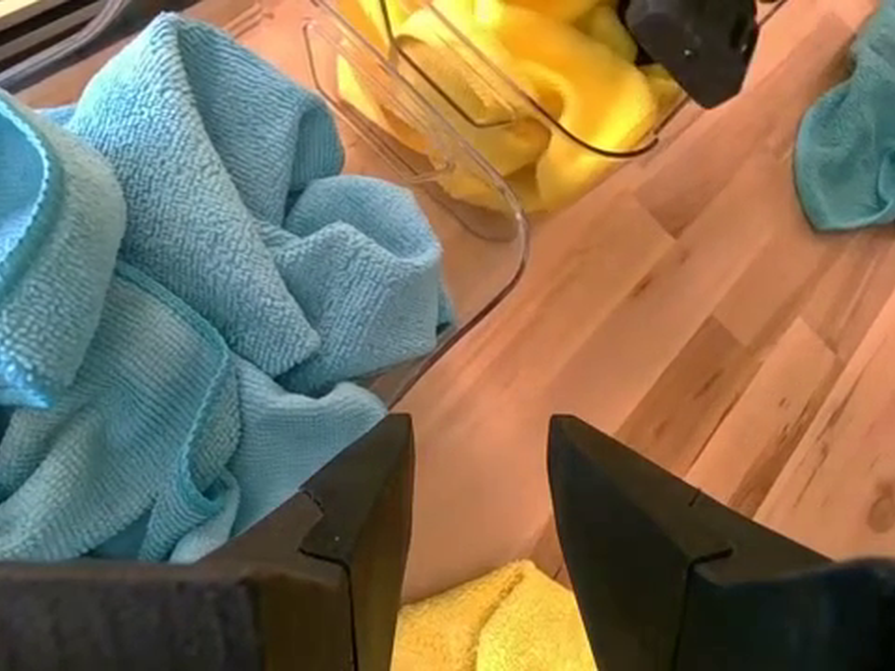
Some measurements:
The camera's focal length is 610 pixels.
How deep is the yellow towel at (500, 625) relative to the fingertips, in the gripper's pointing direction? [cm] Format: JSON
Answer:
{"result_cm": 9.6}
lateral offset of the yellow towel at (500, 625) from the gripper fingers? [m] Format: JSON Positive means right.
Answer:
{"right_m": 0.017}
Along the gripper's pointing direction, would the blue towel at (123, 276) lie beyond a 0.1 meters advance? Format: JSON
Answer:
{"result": false}
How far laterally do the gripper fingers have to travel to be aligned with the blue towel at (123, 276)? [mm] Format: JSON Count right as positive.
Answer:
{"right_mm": -96}
